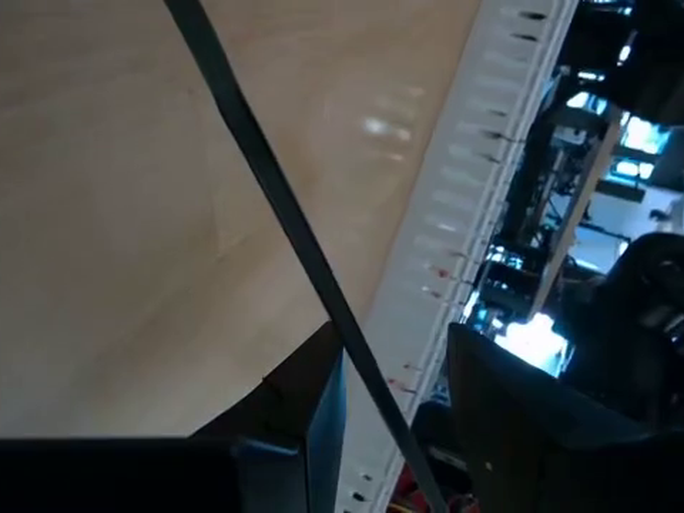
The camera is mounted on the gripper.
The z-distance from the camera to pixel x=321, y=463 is 7.1 centimetres.
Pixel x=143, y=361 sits 11.2 centimetres from the camera.
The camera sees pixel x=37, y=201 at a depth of 7.5 centimetres.
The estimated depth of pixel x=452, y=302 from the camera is 27.5 centimetres.
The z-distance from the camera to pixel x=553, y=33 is 26.2 centimetres.
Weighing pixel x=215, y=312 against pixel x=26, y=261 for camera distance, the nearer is pixel x=26, y=261.
